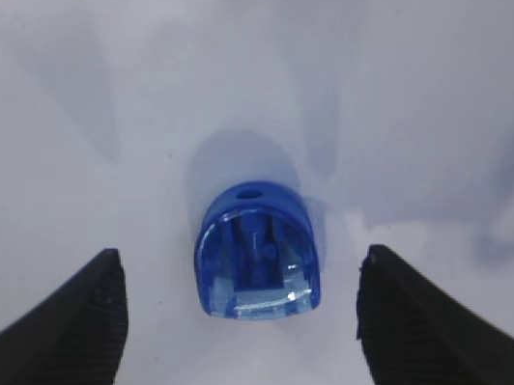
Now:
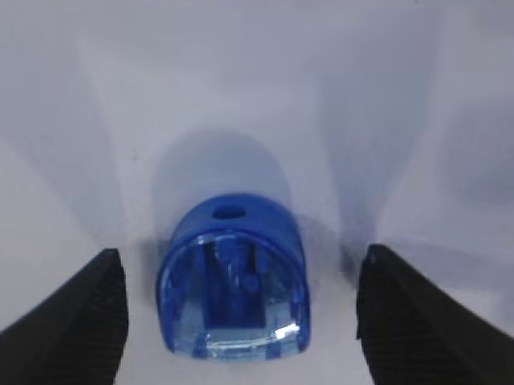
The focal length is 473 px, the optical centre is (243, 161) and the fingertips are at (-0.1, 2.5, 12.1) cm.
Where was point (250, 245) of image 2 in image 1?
[268, 217]
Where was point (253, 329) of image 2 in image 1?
[274, 290]
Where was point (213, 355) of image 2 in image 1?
[241, 315]
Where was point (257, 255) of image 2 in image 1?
[274, 226]
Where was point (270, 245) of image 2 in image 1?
[284, 217]
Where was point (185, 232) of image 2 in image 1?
[215, 212]
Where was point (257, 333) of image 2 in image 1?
[277, 294]
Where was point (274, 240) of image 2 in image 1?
[288, 213]
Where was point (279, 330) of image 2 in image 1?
[295, 292]
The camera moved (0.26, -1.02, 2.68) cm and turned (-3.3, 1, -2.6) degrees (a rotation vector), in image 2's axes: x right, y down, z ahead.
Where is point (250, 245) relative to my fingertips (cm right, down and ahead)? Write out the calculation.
In image 1: (268, 217)
Lens distortion: small
Corrected for the turn = (268, 217) rotated by (3.3, -1, 2.6) degrees = (258, 190)
Parallax in y = 190 - 245 = -55 px
Pixels from centre = 190 - 161 = 29 px
Depth = (focal length × move down - pixels from centre × move ahead) / parallax = (473 × (-1.02) - 29 × 2.68) / (-55) = (-482.46 - 77.72) / (-55) = -560.18 / (-55) = 10.2 cm
Right of the camera = (x - centre x) × depth / focal length = (250 - 243) × 10.2 / 473 = 0.2 cm
Down from the camera = (y - centre y) × depth / focal length = (245 - 161) × 10.2 / 473 = 1.8 cm
Offset = (right, down, depth) - fingertips = (0.2, 1.8, 10.2) - (-0.1, 2.5, 12.1) = (0.3, -0.7, -1.9) cm
Between the fingers? maybe
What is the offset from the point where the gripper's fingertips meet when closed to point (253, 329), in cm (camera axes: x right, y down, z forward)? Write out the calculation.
In image 1: (274, 290)
Lens distortion: small
Corrected for the turn = (274, 290) rotated by (3.3, -1, 2.6) degrees = (260, 262)
Parallax in y = 262 - 329 = -67 px
Pixels from centre = 262 - 161 = 101 px
Depth = (focal length × move down - pixels from centre × move ahead) / parallax = (473 × (-1.02) - 101 × 2.68) / (-67) = (-482.46 - 270.68) / (-67) = -753.14 / (-67) = 11.2 cm
Right of the camera = (x - centre x) × depth / focal length = (253 - 243) × 11.2 / 473 = 0.2 cm
Down from the camera = (y - centre y) × depth / focal length = (329 - 161) × 11.2 / 473 = 4.0 cm
Offset = (right, down, depth) - fingertips = (0.2, 4.0, 11.2) - (-0.1, 2.5, 12.1) = (0.3, 1.5, -0.9) cm
Between the fingers? yes
